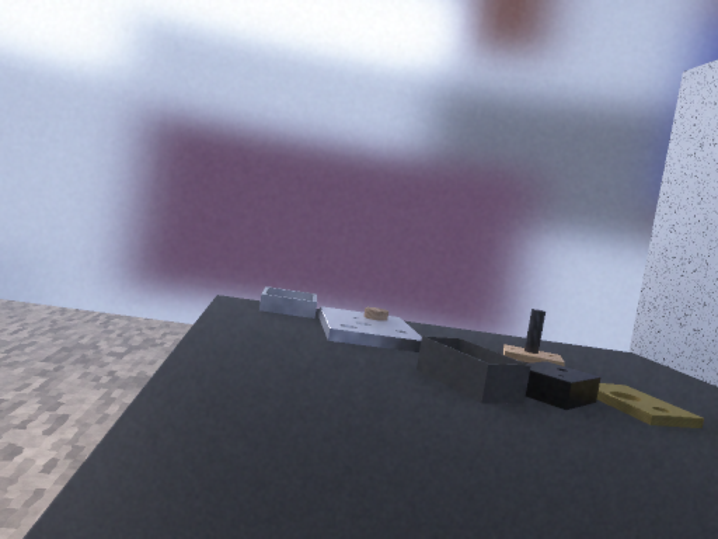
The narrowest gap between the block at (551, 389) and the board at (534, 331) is 140mm.
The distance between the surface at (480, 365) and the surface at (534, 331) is 312mm.
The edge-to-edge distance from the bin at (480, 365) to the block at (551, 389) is 17mm.
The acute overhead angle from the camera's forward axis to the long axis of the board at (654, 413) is 18°.
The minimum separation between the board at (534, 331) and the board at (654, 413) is 111mm.
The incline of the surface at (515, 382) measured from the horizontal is 90°.
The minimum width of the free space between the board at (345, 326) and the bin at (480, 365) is 87mm.
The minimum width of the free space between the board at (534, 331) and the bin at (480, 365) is 170mm.
